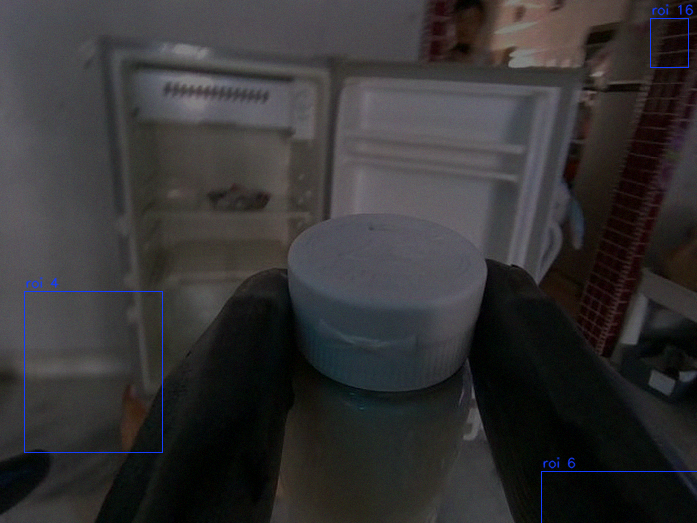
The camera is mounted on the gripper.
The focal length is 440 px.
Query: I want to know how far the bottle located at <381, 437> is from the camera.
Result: 8.2 centimetres.
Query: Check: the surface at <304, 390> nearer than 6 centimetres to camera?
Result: No.
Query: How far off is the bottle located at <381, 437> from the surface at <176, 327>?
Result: 100.5 centimetres.
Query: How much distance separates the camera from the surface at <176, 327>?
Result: 99.7 centimetres.
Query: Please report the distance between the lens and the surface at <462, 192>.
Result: 77.5 centimetres.
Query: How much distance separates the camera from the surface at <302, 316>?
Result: 7.8 centimetres.
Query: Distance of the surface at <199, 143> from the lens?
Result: 101.4 centimetres.
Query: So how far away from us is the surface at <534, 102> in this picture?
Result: 66.9 centimetres.
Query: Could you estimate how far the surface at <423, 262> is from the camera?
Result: 8.5 centimetres.
